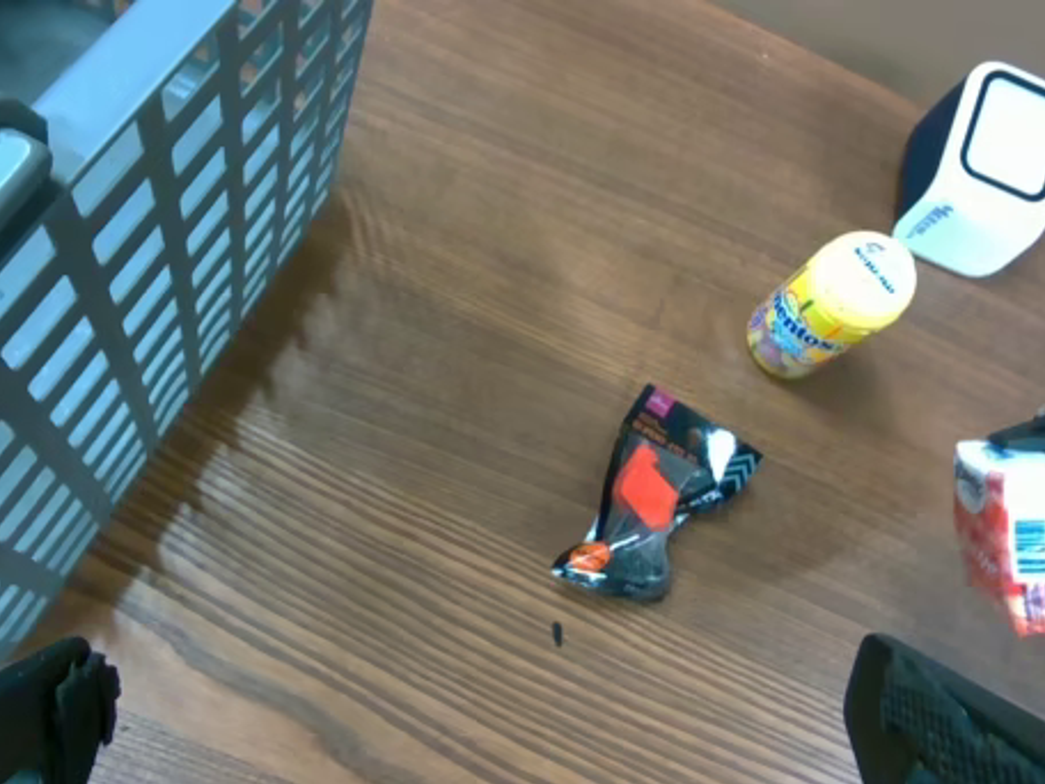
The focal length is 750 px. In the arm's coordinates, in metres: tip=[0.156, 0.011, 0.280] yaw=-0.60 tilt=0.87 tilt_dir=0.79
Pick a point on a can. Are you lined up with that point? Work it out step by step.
Can: at (839, 299)
Going straight down, the gripper lands at: (346, 711)
Offset right in the picture ≈ 0.255 m
Offset up in the picture ≈ 0.216 m
Picture right, in the arm's axes = (cos(yaw), sin(yaw)) = (cos(-0.60), sin(-0.60)) = (0.825, -0.565)
Picture up, in the arm's axes = (-sin(yaw), cos(yaw)) = (0.565, 0.825)
Move = offset right · picture right + offset up · picture up = 0.255 · (0.825, -0.565) + 0.216 · (0.565, 0.825) = (0.332, 0.034) m
New position = tip + move = (0.156, 0.011) + (0.332, 0.034) = (0.488, 0.045) m
Distance to move = √(0.332² + 0.034²) = 0.334 m
Lined up (within 0.02 m)? 0.334 ≥ 0.02, so no
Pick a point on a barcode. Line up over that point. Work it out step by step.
Barcode: at (1030, 530)
Going straight down, the gripper lands at: (346, 711)
Offset right in the picture ≈ 0.239 m
Offset up in the picture ≈ 0.061 m
Picture right, in the arm's axes = (cos(yaw), sin(yaw)) = (cos(-0.60), sin(-0.60)) = (0.825, -0.565)
Picture up, in the arm's axes = (-sin(yaw), cos(yaw)) = (0.565, 0.825)
Move = offset right · picture right + offset up · picture up = 0.239 · (0.825, -0.565) + 0.061 · (0.565, 0.825) = (0.232, -0.085) m
New position = tip + move = (0.156, 0.011) + (0.232, -0.085) = (0.388, -0.074) m
Distance to move = √(0.232² + (-0.085)²) = 0.247 m
Lined up to begin with (within 0.02 m)? 0.247 ≥ 0.02, so no
